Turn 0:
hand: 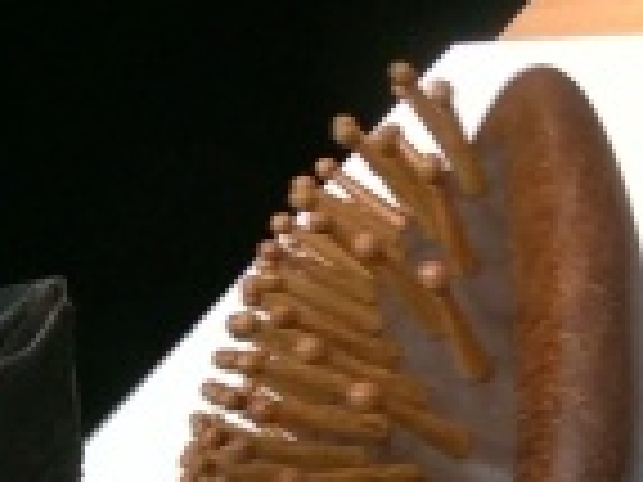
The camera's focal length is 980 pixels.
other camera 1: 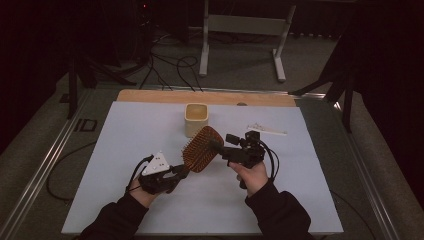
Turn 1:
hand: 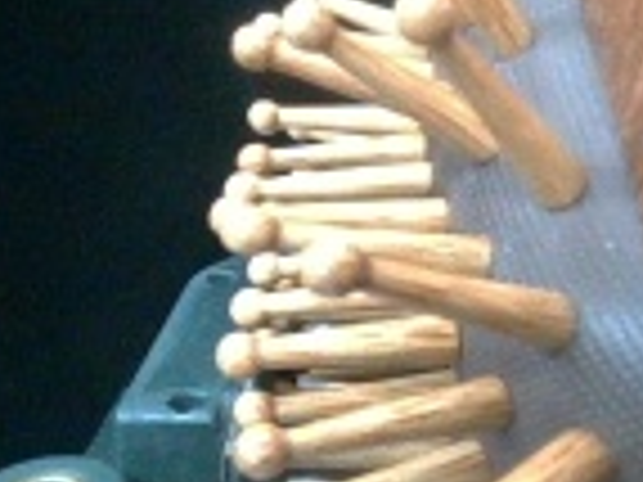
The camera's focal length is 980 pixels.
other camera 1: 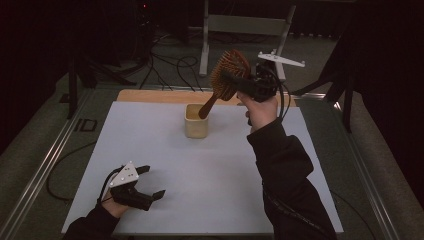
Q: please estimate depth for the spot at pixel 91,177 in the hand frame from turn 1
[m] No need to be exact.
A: 1.3 metres.
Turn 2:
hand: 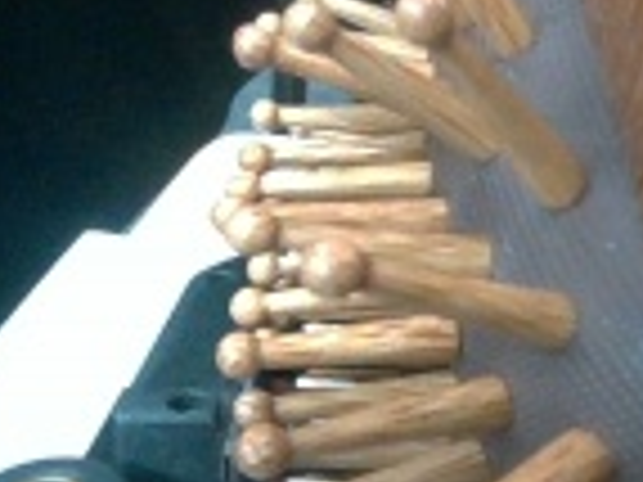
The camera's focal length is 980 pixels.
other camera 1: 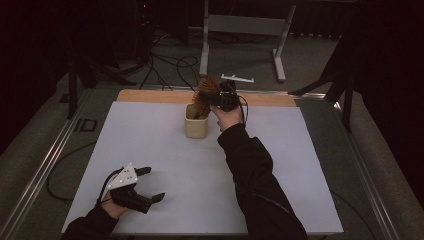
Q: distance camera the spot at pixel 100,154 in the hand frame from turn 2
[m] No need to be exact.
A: 1.3 metres.
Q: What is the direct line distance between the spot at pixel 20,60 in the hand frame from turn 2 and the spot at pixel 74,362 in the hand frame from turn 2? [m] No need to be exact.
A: 0.9 metres.
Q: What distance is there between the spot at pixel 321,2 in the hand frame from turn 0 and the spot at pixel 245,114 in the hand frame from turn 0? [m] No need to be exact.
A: 0.2 metres.
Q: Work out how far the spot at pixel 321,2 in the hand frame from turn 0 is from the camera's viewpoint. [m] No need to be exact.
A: 1.3 metres.
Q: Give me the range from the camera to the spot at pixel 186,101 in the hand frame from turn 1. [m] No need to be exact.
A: 1.4 metres.
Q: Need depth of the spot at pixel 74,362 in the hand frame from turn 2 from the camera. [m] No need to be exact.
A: 0.4 metres.
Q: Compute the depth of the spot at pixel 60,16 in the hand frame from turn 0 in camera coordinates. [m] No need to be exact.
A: 1.2 metres.
